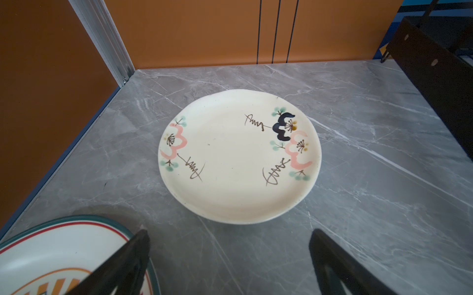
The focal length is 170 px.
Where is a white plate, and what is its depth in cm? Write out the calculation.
Position in the image: (239, 171)
Edge pixels: (159, 143), (319, 169)
Span in pixels = √((319 - 159)² + (169 - 143)²) = 162 px
Physical span ≈ 18.8 cm
Distance = focal length · physical span / span in pixels = 170 · 18.8 / 162 = 19.7 cm
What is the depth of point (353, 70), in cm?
33.6
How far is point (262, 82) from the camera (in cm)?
32.7
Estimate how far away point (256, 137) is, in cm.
22.8
